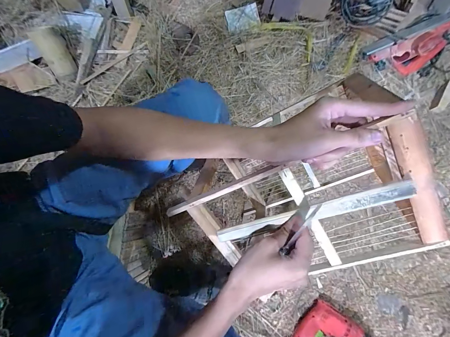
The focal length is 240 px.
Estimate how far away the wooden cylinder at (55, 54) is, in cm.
83.5
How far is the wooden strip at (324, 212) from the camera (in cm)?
32.6
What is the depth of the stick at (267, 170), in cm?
31.6
